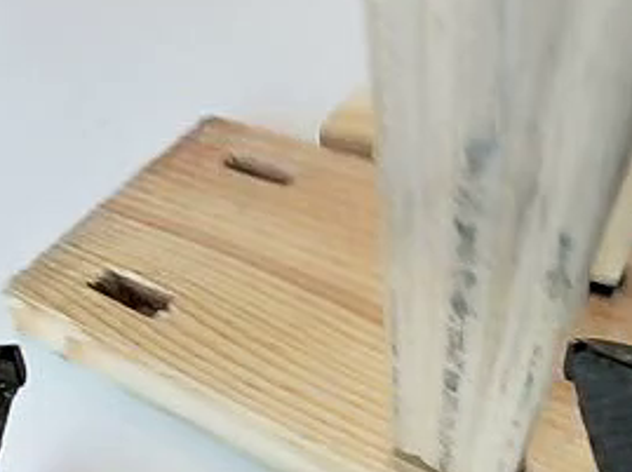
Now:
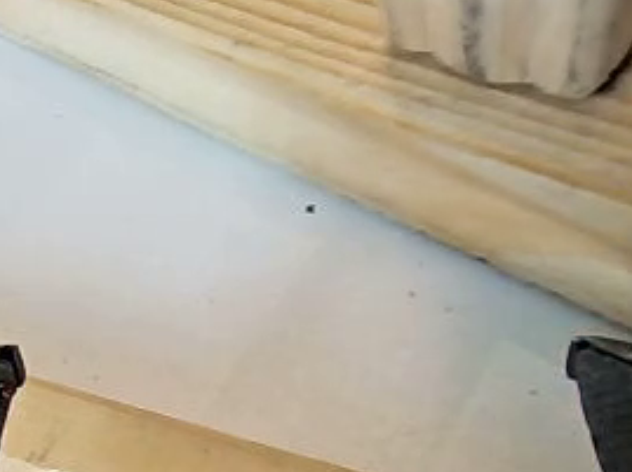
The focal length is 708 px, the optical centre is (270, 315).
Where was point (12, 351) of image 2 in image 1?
on the gripper
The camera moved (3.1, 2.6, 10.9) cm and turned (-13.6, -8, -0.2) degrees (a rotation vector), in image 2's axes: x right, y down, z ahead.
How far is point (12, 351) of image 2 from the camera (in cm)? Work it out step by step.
Match in image 1: it moves with the camera, so can't triangulate
Depth ≈ 9.8 cm
